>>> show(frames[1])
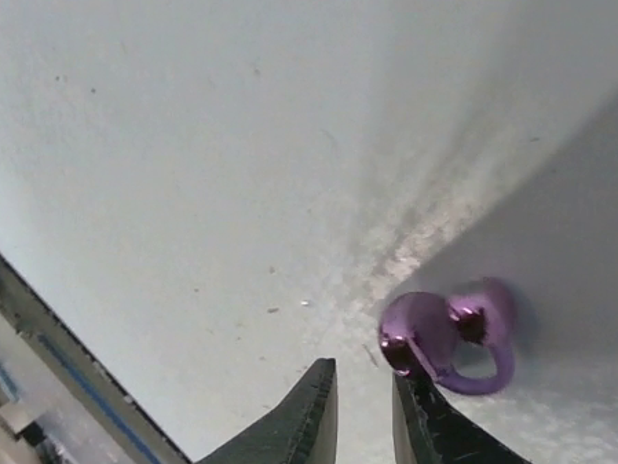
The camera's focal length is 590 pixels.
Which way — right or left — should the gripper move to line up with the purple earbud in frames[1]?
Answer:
right
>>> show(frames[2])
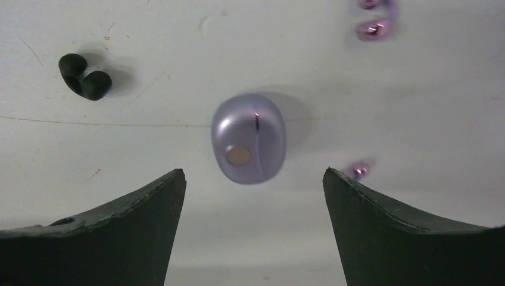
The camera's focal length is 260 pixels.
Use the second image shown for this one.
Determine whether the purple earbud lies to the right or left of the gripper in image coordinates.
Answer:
right
